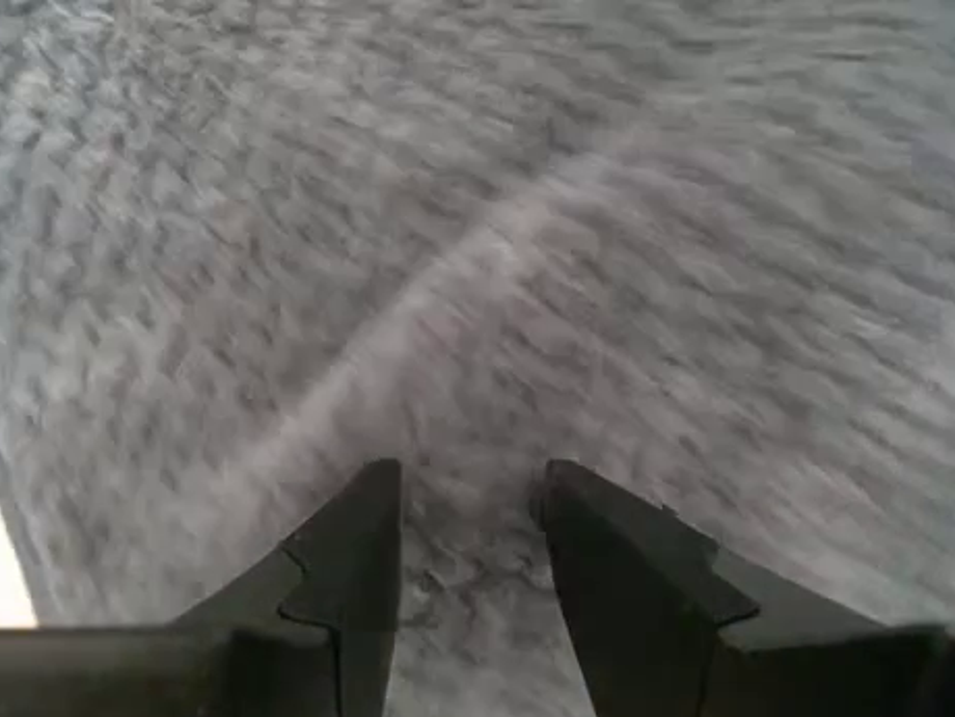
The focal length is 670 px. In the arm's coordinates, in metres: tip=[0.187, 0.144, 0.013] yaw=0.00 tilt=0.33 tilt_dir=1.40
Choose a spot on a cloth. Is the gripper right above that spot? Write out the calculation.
Cloth: at (281, 240)
Where the gripper would land: (479, 496)
Error right in the picture ≈ -0.033 m
Error up in the picture ≈ 0.043 m
Picture right, in the arm's axes = (cos(yaw), sin(yaw)) = (cos(0.00), sin(0.00)) = (1.000, 0.000)
Picture up, in the arm's axes = (-sin(yaw), cos(yaw)) = (0.000, 1.000)
Move = error right × picture right + error up × picture up = -0.033 × (1.000, 0.000) + 0.043 × (0.000, 1.000) = (-0.033, 0.043) m
Target = tip + move = (0.187, 0.144) + (-0.033, 0.043) = (0.154, 0.187) m
Distance to move = √((-0.033)² + 0.043²) = 0.054 m
Lined up (within 0.02 m)? 0.054 ≥ 0.02, so no
